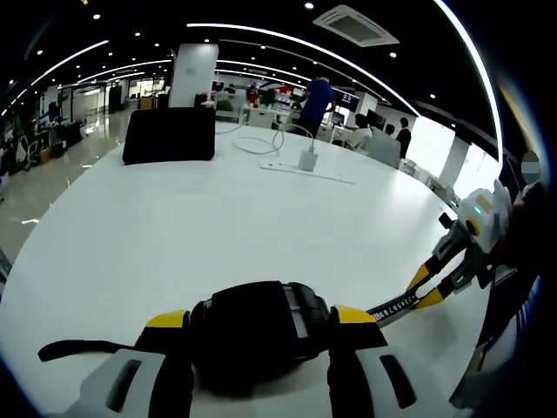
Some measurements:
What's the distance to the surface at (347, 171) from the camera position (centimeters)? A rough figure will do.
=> 60
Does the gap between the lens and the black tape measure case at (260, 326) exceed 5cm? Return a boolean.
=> True
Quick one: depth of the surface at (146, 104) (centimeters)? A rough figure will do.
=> 385
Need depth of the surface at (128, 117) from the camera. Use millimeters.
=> 3359
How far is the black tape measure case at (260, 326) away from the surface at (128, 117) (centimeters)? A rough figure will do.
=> 573
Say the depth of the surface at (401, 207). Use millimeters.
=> 471
